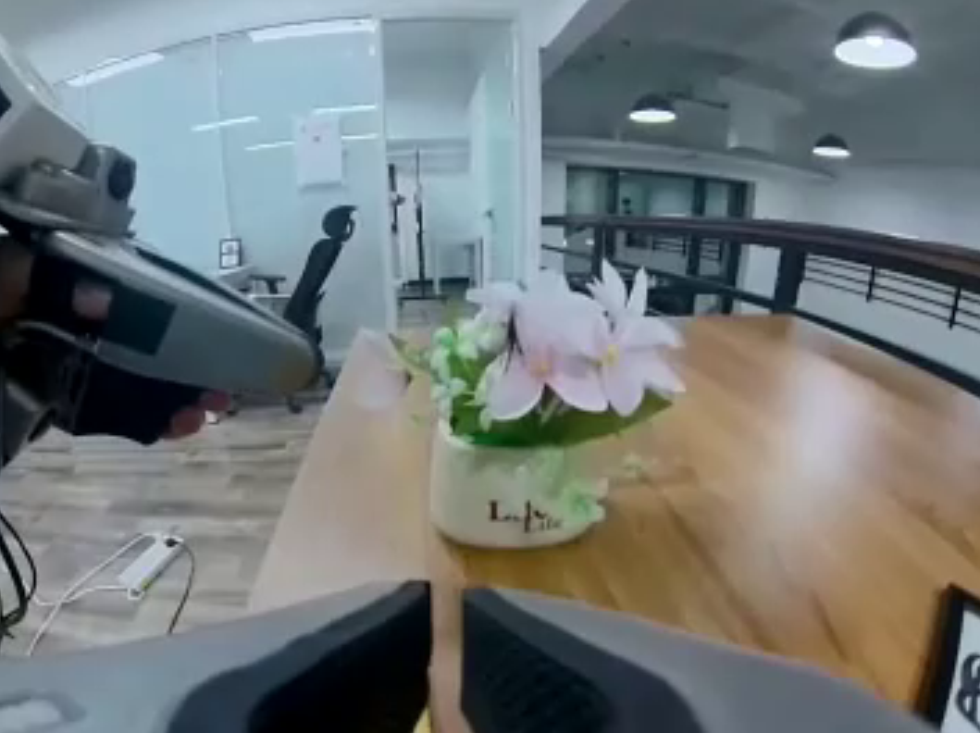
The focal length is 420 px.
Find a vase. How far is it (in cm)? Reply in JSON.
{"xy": [514, 501], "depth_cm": 25.8}
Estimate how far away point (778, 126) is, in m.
3.963
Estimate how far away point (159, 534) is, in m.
1.272
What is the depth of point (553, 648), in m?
0.072
